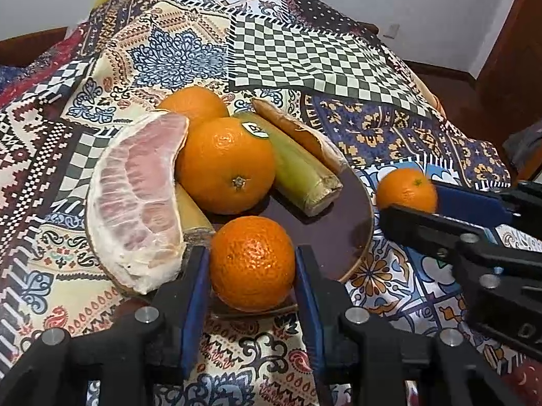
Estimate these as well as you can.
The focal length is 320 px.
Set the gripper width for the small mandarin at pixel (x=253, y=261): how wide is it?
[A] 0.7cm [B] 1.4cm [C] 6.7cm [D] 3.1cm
[D]
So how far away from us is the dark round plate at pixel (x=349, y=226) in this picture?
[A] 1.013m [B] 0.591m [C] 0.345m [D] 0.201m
[D]
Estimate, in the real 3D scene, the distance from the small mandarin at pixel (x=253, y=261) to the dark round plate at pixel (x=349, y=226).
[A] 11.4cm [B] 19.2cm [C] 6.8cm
[A]
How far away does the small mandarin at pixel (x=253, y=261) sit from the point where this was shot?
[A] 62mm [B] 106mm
[B]
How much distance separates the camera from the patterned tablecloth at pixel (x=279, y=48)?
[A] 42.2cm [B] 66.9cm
[A]
